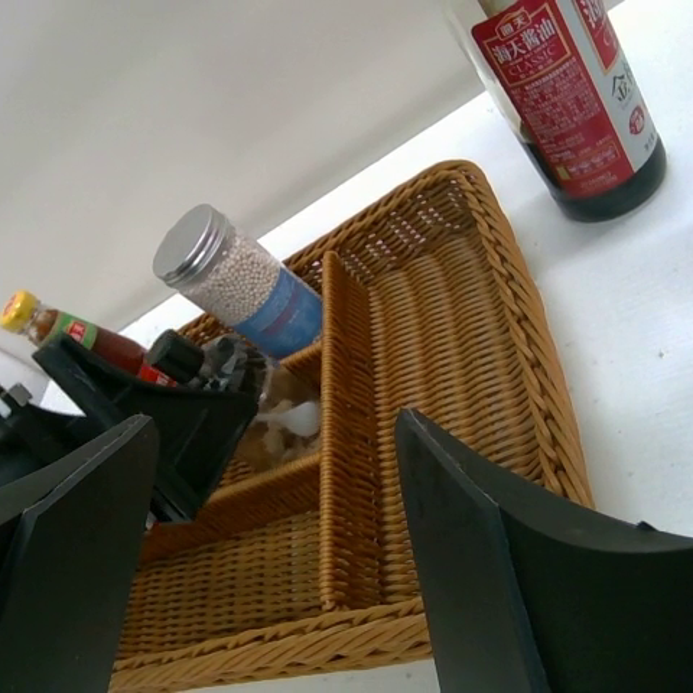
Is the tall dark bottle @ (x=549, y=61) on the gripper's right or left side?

right

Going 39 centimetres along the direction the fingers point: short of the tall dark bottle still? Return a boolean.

false

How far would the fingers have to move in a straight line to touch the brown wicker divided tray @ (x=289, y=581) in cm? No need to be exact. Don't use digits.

twenty-four centimetres

